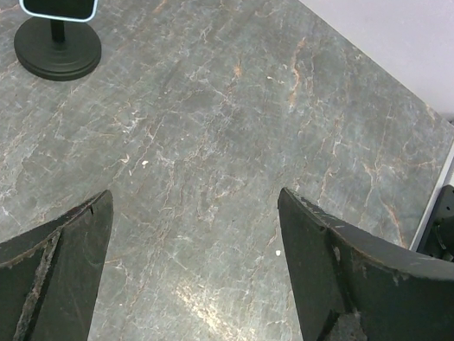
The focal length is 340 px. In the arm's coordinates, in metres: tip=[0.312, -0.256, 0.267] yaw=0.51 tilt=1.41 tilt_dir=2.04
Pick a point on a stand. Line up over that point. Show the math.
Stand: at (53, 54)
Going straight down, the gripper lands at: (138, 288)
Offset right in the image ≈ -0.141 m
Offset up in the image ≈ 0.281 m
Image right, in the arm's axes = (cos(yaw), sin(yaw)) = (cos(0.51), sin(0.51)) = (0.873, 0.488)
Image up, in the arm's axes = (-sin(yaw), cos(yaw)) = (-0.488, 0.873)
Move = offset right × image right + offset up × image up = -0.141 × (0.873, 0.488) + 0.281 × (-0.488, 0.873) = (-0.260, 0.177) m
Goal = tip + move = (0.312, -0.256) + (-0.260, 0.177) = (0.052, -0.079) m
Length of the move = √((-0.260)² + 0.177²) = 0.315 m
Lined up to begin with (within 0.02 m)? 0.315 ≥ 0.02, so no
